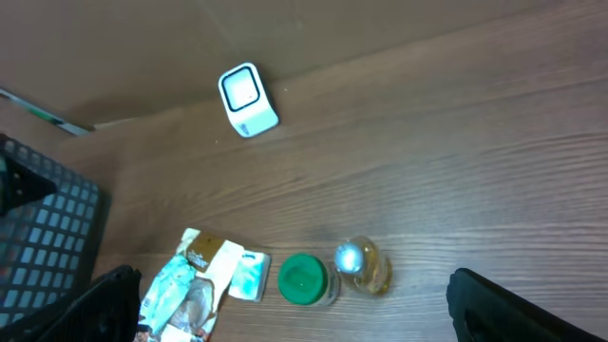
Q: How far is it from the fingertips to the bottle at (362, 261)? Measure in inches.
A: 9.4in
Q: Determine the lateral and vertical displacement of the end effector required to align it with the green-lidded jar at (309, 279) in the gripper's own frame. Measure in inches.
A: 0.3in to the right, 9.0in down
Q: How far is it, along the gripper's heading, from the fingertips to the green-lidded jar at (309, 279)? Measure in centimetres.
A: 23.6cm
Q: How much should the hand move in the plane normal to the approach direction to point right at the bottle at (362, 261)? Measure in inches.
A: 2.4in to the right, 5.8in down
